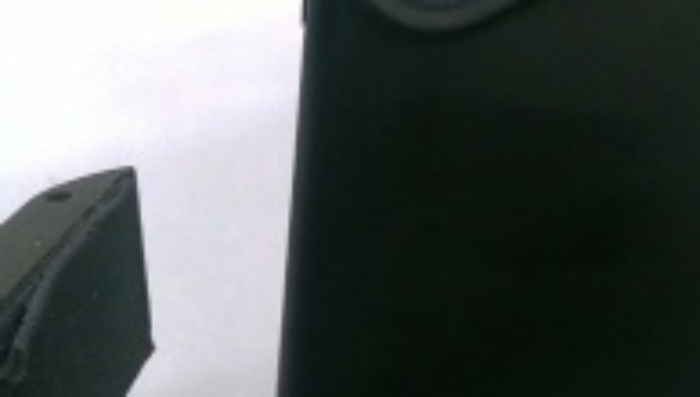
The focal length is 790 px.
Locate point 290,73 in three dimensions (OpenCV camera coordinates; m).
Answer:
(-0.021, -0.043, 0.274)

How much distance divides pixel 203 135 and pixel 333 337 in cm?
12.7

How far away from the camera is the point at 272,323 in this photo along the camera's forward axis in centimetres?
20.4

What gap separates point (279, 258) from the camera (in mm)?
219

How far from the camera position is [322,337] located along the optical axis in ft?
0.417

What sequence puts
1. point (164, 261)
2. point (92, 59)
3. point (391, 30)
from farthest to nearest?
1. point (92, 59)
2. point (164, 261)
3. point (391, 30)

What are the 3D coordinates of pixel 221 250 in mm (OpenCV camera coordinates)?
(-35, 14, 213)

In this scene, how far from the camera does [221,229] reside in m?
0.218

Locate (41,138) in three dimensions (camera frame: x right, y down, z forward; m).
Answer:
(-0.085, -0.016, 0.217)

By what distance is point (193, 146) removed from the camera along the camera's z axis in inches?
9.25

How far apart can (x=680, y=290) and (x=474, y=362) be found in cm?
3.5

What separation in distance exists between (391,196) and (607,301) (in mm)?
40

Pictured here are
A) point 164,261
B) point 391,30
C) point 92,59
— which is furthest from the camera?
point 92,59

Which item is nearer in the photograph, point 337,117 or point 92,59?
point 337,117

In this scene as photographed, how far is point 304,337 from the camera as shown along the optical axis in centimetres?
12.7

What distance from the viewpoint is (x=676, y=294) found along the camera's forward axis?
12.6cm

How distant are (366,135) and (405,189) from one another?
0.010 metres

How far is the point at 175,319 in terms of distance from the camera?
194 mm

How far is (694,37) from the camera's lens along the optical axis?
0.115 metres

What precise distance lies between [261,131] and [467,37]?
142 millimetres

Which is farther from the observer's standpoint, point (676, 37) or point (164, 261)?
point (164, 261)

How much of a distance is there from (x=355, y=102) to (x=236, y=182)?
12.0cm
